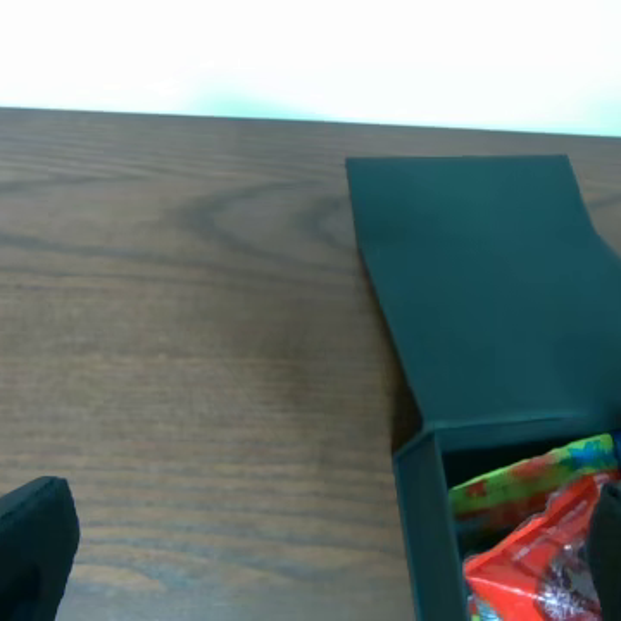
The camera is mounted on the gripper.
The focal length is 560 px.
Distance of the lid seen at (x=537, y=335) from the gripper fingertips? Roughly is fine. I estimate 0.29 meters.
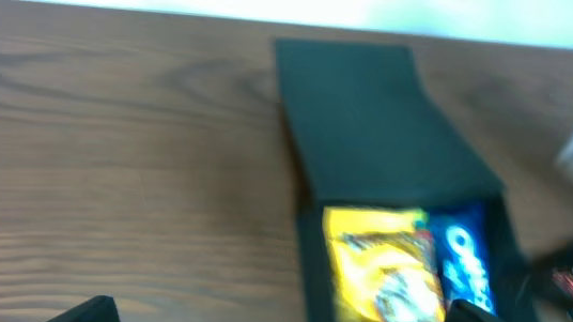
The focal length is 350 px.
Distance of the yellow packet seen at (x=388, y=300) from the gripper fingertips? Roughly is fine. I estimate 0.22 meters.
